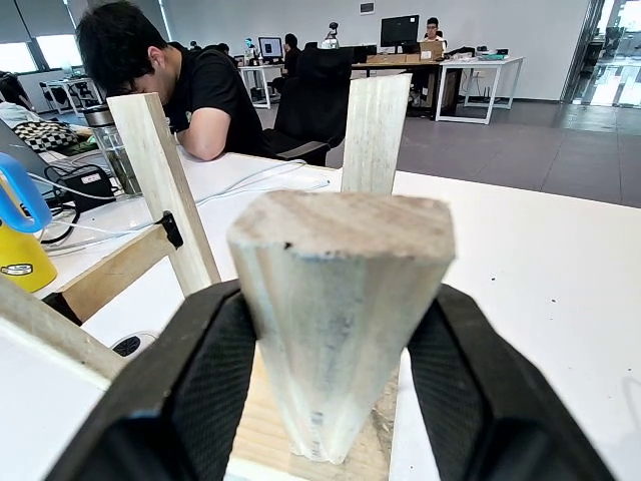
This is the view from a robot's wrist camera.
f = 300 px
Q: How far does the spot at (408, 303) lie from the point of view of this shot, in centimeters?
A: 6.7 centimeters.
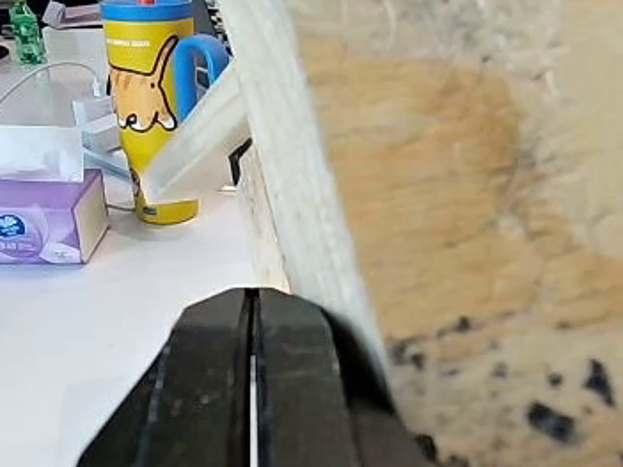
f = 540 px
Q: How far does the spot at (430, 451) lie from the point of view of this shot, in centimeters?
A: 7.1 centimeters.
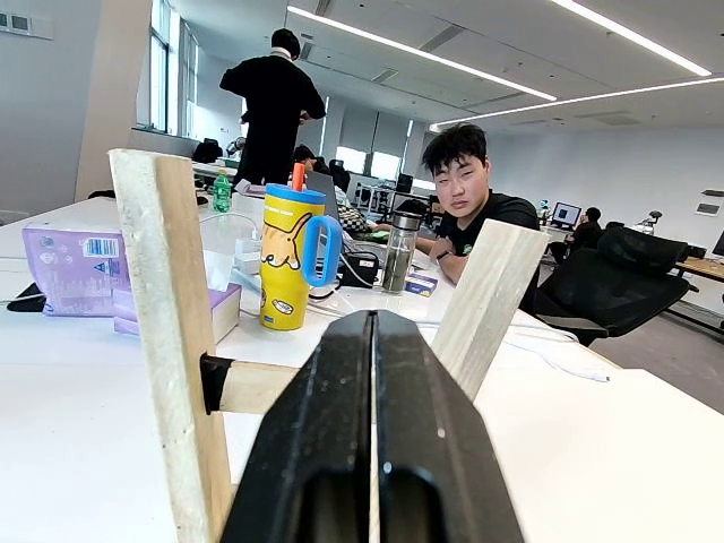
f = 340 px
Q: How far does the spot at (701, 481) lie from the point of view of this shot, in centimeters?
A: 37.3 centimeters.
